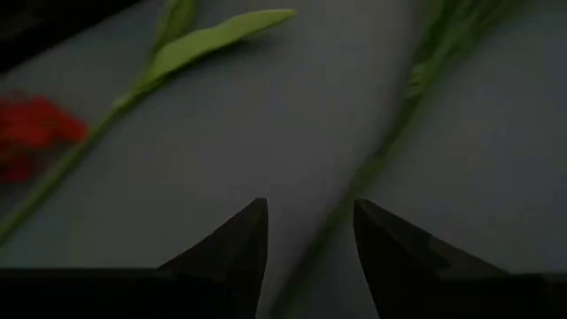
A gripper heading camera-left to come level with the red blossom at (28, 134) halts here. Which error is this, overshot or stopped short?
stopped short
Suppose the long leaf at (211, 37) is to be moved into the red blossom at (28, 134)'s column of the photo. Is the needed shift toward the right?
no
If the long leaf at (211, 37) and the green stem at (382, 159) traded places in a tray, with the green stem at (382, 159) moving to where the long leaf at (211, 37) is, which way in the image would the green stem at (382, 159) move, right or left?
left
In a per-half count of items, which half's total, left or right, does the green stem at (382, 159) add to?
right
If y counts upward from the bottom of the image, does max(y of the long leaf at (211, 37), y of the green stem at (382, 159)) equal the y of the long leaf at (211, 37)?
yes
